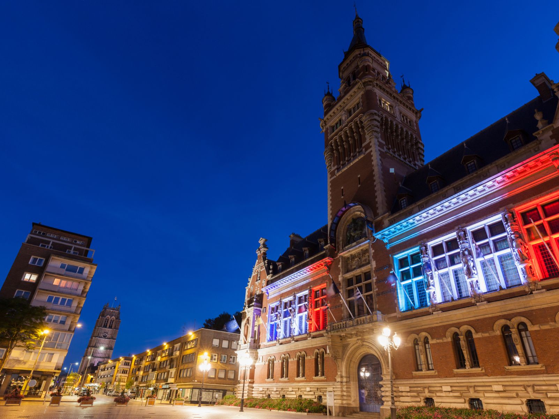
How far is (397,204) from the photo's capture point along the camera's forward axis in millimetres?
31346

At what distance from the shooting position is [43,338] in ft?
143

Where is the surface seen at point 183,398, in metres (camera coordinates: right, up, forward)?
(-17.53, -34.49, 60.05)

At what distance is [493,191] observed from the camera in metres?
22.4

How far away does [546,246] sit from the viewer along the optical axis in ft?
61.3

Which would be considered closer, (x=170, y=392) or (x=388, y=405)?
(x=388, y=405)

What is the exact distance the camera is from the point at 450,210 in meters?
24.7

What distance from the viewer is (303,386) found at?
33.1 meters

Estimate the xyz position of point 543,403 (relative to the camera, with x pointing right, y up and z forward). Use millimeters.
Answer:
(13454, -9895, 17062)

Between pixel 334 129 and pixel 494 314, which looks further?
pixel 334 129

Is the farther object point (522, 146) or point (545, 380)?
point (522, 146)

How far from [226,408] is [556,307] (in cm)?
3389

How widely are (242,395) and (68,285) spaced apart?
36474 mm

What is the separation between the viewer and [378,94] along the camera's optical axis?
40974 millimetres

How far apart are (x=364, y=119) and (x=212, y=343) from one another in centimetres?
4877

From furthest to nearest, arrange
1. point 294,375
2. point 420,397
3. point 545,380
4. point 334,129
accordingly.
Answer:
point 334,129 → point 294,375 → point 420,397 → point 545,380

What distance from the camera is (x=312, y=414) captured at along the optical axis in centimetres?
2841

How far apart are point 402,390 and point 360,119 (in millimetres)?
28403

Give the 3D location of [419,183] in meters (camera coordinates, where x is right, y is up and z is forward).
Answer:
(13.21, 2.50, 31.43)

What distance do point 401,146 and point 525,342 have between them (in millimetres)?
24868

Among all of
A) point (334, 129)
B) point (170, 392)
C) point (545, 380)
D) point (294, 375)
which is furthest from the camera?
point (170, 392)

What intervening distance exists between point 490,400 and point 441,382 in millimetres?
2986

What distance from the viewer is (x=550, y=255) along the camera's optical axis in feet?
63.5
